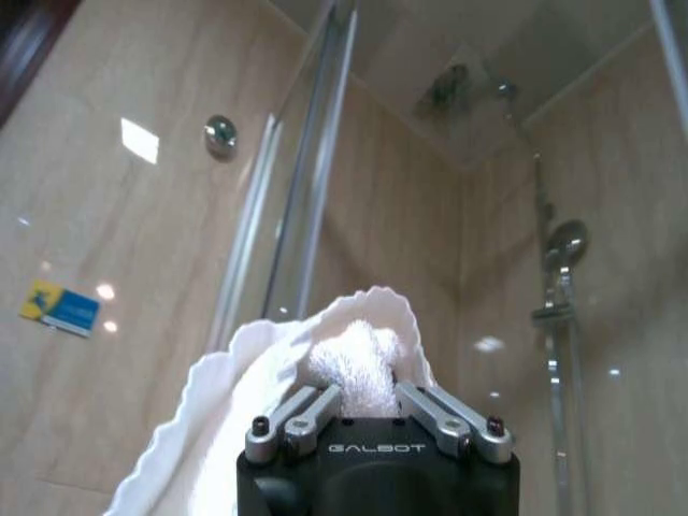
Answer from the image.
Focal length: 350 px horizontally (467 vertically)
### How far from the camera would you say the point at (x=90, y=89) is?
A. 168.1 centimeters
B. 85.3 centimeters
B

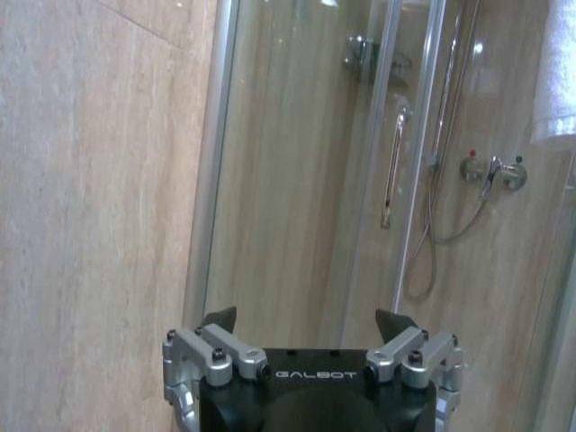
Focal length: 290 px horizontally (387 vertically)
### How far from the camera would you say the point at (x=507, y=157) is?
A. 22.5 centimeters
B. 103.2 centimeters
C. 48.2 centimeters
B

